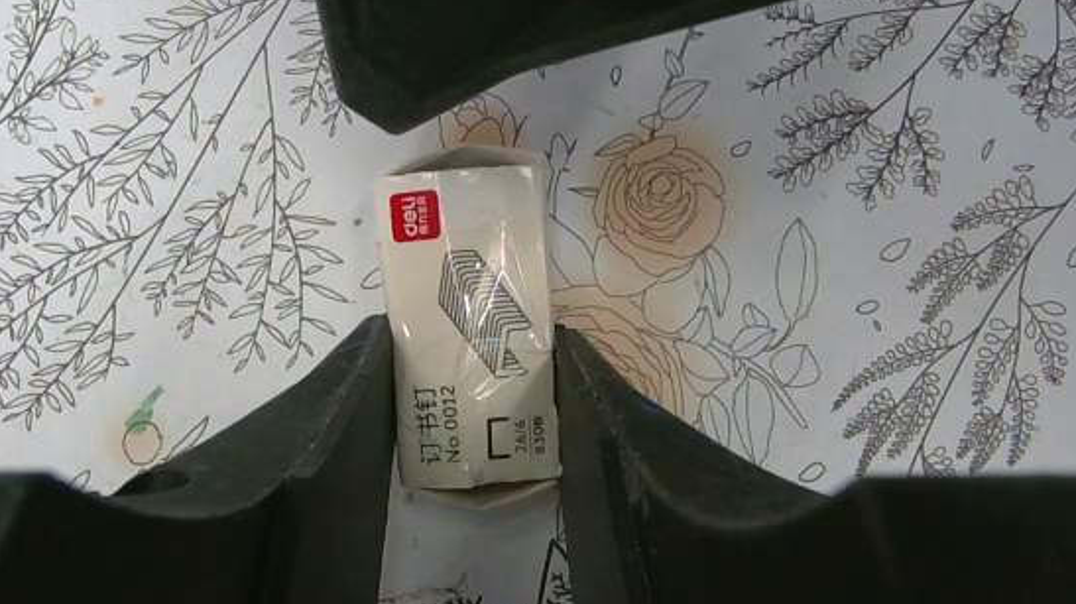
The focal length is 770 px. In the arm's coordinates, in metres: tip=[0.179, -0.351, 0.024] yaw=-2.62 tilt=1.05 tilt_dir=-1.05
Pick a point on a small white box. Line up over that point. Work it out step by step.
Small white box: at (463, 211)
Spot straight below the gripper: (477, 342)
Offset right in the image ≈ -0.003 m
Offset up in the image ≈ 0.021 m
Image right, in the arm's axes = (cos(yaw), sin(yaw)) = (cos(-2.62), sin(-2.62)) = (-0.867, -0.498)
Image up, in the arm's axes = (-sin(yaw), cos(yaw)) = (0.498, -0.867)
Move = offset right · image right + offset up · image up = -0.003 · (-0.867, -0.498) + 0.021 · (0.498, -0.867) = (0.013, -0.017) m
Target = tip + move = (0.179, -0.351) + (0.013, -0.017) = (0.192, -0.368) m
Length of the move = √(0.013² + (-0.017)²) = 0.021 m
Lined up before moving (within 0.02 m)? 0.021 ≥ 0.02, so no
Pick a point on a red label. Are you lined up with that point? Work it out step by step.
Red label: at (414, 211)
Spot straight below the gripper: (477, 342)
Offset right in the image ≈ -0.012 m
Offset up in the image ≈ 0.022 m
Image right, in the arm's axes = (cos(yaw), sin(yaw)) = (cos(-2.62), sin(-2.62)) = (-0.867, -0.498)
Image up, in the arm's axes = (-sin(yaw), cos(yaw)) = (0.498, -0.867)
Move = offset right · image right + offset up · image up = -0.012 · (-0.867, -0.498) + 0.022 · (0.498, -0.867) = (0.021, -0.013) m
Target = tip + move = (0.179, -0.351) + (0.021, -0.013) = (0.200, -0.364) m
Length of the move = √(0.021² + (-0.013)²) = 0.025 m
Lined up (within 0.02 m)? 0.025 ≥ 0.02, so no
